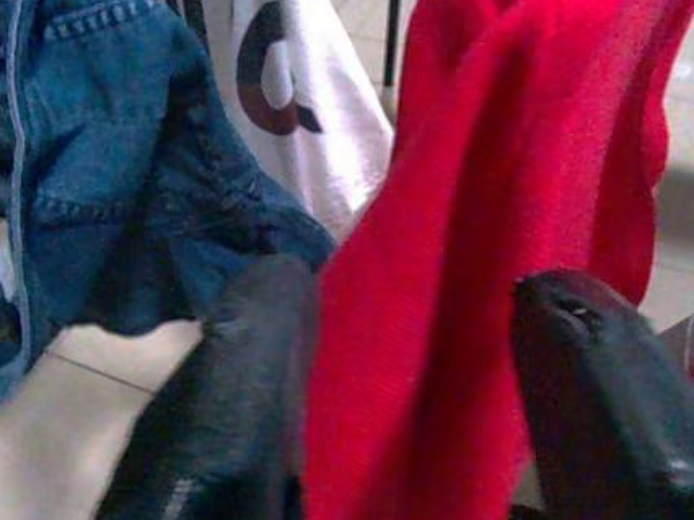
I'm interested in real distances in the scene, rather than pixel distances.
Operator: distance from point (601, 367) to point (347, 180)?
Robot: 0.429 metres
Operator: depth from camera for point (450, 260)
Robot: 0.129 metres
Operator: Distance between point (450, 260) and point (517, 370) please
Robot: 0.039 metres
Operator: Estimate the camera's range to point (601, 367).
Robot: 0.070 metres
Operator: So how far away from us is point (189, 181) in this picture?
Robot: 0.387 metres
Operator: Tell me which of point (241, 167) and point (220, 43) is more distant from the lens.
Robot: point (220, 43)
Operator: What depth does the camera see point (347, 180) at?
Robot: 0.492 metres
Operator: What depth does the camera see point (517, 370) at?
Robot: 0.093 metres
